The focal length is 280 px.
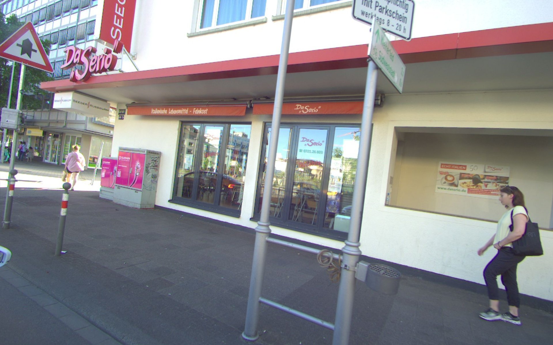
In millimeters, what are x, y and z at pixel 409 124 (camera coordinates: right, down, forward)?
(2511, -1025, 5410)

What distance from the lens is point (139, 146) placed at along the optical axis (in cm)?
942

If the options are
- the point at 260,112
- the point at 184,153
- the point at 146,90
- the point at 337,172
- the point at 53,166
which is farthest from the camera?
the point at 53,166

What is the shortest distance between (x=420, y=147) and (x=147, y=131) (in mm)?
8142

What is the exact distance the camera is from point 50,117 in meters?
28.6

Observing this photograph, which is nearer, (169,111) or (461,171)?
(461,171)

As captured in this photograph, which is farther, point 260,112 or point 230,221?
point 230,221

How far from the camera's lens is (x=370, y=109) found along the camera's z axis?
2.19 meters

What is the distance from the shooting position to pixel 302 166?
6.57m

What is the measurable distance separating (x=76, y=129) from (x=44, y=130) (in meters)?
5.75

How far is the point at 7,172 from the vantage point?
14.5 metres

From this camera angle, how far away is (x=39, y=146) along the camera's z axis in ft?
102

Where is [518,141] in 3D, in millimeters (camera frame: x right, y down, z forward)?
(5240, -808, 6189)

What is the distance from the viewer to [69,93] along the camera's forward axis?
9152 mm

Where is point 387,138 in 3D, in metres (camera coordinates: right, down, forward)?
(2.14, -0.79, 5.55)

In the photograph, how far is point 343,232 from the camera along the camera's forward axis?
601cm

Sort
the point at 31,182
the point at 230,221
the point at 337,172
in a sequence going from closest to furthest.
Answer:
the point at 337,172, the point at 230,221, the point at 31,182

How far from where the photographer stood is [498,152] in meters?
6.35

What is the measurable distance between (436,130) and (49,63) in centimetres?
731

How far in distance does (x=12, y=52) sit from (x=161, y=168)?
14.6ft

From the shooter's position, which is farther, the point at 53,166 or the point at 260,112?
the point at 53,166

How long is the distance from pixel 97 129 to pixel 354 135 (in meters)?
23.9

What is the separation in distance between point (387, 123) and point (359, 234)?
7.27 feet
